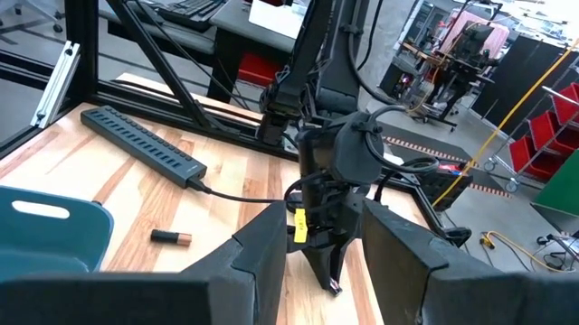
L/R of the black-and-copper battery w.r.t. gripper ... Left
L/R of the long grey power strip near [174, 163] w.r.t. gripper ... Left
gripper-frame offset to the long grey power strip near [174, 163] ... Left 0.203 meters / down 0.107 meters / forward 0.340 meters
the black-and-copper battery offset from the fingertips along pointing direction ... 0.216 meters
